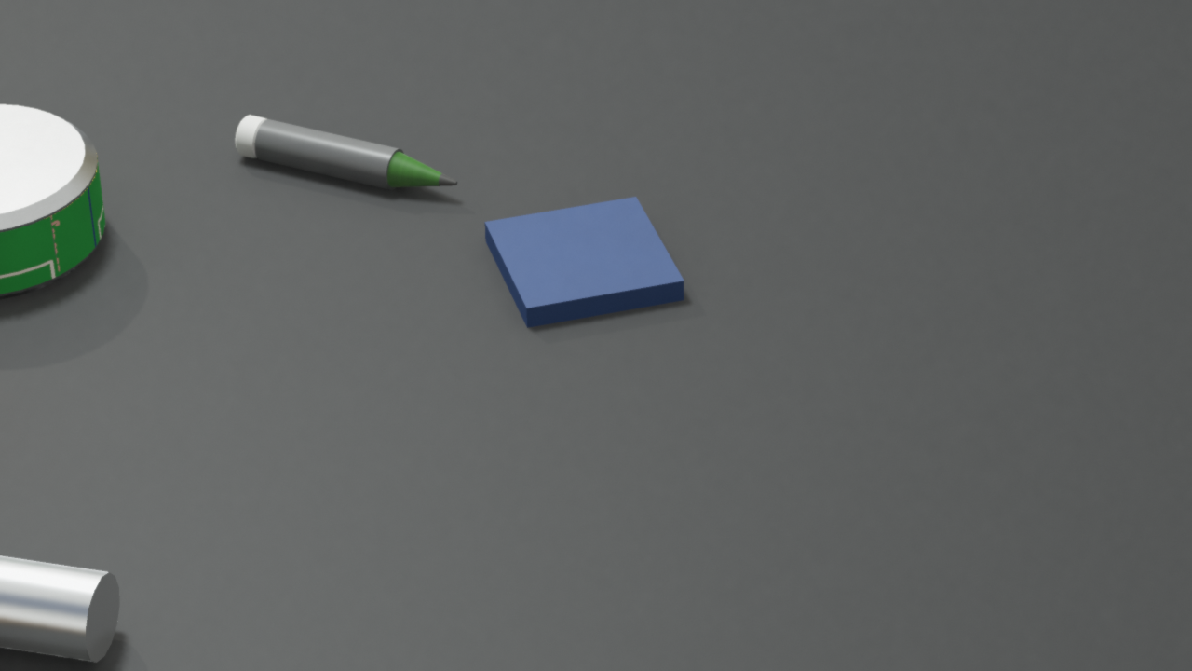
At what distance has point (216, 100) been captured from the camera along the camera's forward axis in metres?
1.13

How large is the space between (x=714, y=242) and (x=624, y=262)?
0.04 m

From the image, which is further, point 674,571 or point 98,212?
point 98,212

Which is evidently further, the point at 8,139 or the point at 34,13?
the point at 34,13

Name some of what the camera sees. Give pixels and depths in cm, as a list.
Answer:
- marker (333, 155): 107.0 cm

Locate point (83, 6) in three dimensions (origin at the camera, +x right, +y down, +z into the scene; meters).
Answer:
(-0.212, -0.136, 1.191)

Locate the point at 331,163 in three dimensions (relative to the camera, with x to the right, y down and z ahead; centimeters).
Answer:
(-9.9, -6.4, 107.1)

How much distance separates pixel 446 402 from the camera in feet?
3.17

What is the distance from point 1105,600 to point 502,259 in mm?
259

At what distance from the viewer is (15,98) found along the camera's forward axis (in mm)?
1131

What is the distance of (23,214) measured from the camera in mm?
1001

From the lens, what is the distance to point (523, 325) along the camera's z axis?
1.00m

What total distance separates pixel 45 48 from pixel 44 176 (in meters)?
0.16

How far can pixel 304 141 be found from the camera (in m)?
1.07

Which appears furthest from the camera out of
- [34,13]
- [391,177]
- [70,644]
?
[34,13]

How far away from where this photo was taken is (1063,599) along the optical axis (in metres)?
0.88

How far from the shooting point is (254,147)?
1.08 meters

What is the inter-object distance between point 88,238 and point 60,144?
36mm
